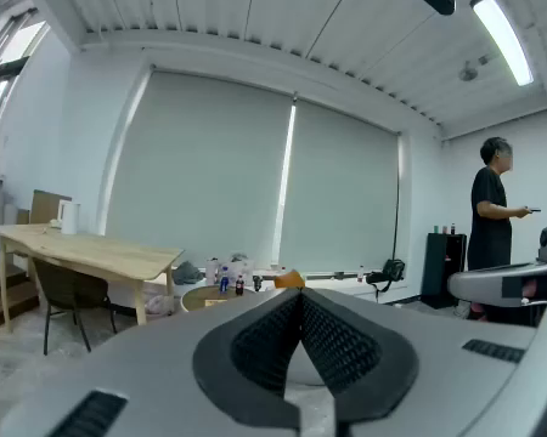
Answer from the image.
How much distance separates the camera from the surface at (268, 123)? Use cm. About 191.0 centimetres from the camera.
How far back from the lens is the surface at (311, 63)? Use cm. It's about 167.5 centimetres away.
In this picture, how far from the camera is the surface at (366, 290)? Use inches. Its depth is about 77.0 inches.
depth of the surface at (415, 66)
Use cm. The depth is 127.4 centimetres.
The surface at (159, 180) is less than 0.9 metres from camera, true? no
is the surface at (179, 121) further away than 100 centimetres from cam yes
